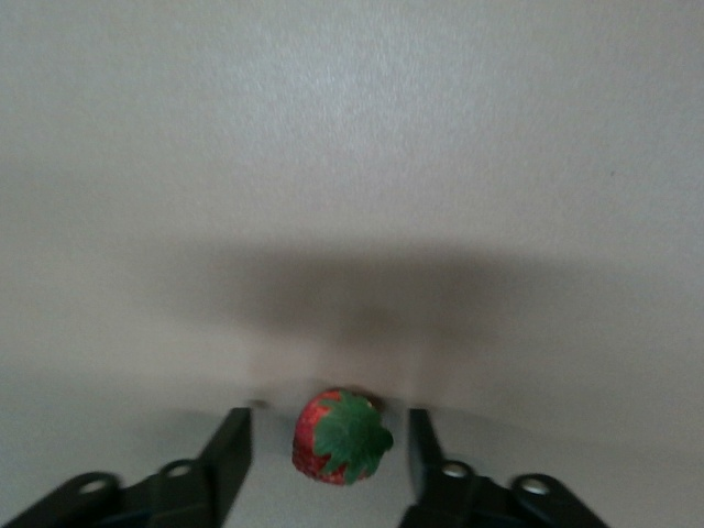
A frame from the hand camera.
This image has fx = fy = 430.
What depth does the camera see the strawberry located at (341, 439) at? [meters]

0.140 meters

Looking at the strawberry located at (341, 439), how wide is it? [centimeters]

3.1 centimeters

